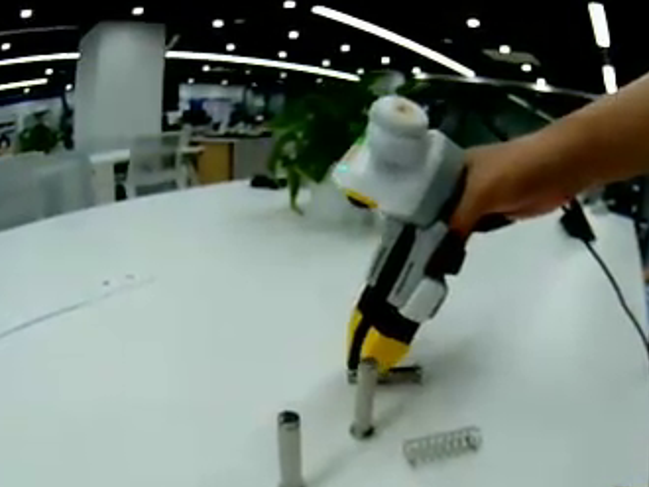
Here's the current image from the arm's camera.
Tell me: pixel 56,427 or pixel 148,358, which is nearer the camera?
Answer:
pixel 56,427
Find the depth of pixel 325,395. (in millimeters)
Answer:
306 mm
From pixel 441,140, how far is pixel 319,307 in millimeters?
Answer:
252 mm
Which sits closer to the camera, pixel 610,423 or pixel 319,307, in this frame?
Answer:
pixel 610,423
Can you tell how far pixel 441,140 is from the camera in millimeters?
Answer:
269 mm
